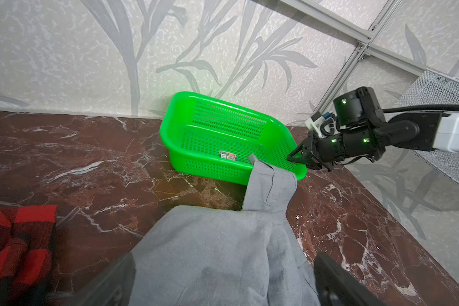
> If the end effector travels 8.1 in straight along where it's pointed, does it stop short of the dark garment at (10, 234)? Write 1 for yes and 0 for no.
0
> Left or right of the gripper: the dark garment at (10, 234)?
Left
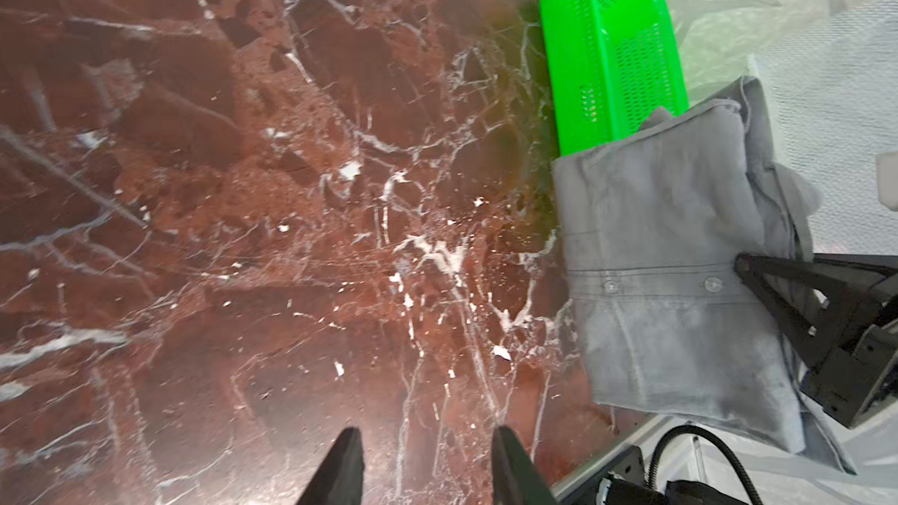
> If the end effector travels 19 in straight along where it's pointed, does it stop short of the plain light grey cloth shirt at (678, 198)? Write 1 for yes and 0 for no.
0
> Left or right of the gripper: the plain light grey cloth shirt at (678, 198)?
Right
